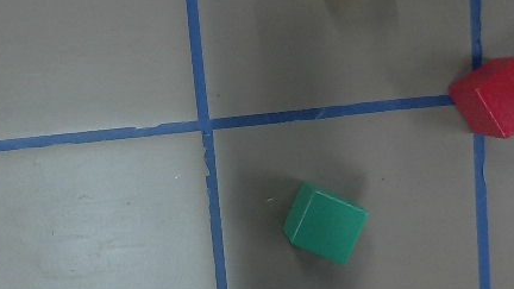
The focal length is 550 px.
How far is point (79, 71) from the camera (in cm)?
49.6
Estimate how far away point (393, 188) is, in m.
0.499
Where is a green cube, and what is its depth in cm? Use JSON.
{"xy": [324, 224], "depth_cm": 45.2}
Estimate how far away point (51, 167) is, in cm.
50.7
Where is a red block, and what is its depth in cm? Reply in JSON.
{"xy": [503, 95], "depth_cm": 43.7}
